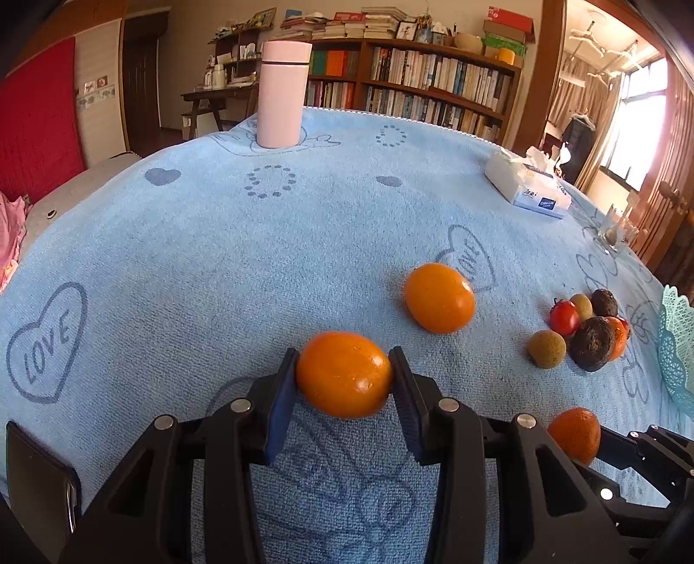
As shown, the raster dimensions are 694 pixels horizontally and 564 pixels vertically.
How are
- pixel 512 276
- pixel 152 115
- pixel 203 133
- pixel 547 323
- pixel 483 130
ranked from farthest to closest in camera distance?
pixel 152 115 → pixel 203 133 → pixel 483 130 → pixel 512 276 → pixel 547 323

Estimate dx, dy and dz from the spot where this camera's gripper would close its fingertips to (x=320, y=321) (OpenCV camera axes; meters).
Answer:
(-0.013, -0.015, 0.014)

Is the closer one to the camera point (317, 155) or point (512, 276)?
point (512, 276)

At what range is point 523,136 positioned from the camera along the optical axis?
97.9 centimetres

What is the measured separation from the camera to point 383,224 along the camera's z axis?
0.703ft

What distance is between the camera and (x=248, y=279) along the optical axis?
0.15 metres

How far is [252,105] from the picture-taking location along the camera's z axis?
1.54 meters

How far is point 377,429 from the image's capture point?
4.31 inches

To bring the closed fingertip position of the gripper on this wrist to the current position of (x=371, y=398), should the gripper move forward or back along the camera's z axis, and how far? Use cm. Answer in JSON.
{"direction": "back", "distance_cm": 3.6}

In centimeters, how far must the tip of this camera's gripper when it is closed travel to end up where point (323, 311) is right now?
3.0

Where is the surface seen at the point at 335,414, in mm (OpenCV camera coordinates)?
(-3, 50, 96)

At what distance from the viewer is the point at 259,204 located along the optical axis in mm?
203

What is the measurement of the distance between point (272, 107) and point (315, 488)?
384mm

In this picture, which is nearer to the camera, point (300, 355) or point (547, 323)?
point (300, 355)

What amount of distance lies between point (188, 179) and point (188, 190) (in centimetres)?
1.9

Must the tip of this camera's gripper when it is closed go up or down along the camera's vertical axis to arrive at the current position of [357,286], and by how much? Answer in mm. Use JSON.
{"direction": "up", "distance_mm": 35}

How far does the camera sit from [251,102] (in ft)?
5.01

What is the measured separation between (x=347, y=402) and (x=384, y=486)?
1.81 inches

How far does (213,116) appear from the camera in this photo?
2247mm

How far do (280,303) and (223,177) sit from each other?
15.4 centimetres

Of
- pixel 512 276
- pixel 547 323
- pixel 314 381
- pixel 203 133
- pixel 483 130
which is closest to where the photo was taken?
pixel 314 381

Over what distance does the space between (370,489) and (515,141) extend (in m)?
1.53

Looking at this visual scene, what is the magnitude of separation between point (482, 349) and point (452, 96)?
1.33 metres

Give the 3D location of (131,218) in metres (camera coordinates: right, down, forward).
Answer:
(-0.153, -0.049, 0.142)

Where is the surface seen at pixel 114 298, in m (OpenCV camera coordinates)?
(-0.130, 0.007, 0.109)

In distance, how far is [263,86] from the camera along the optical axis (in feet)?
0.86

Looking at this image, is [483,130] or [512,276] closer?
[512,276]
